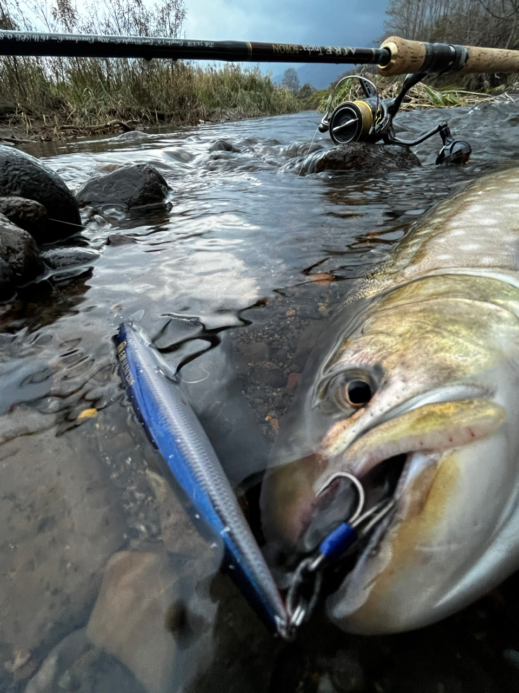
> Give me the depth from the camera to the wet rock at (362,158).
approximately 41.3 cm
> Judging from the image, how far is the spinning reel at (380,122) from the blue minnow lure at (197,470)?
approximately 40.9 cm
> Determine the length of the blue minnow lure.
approximately 8.7 cm
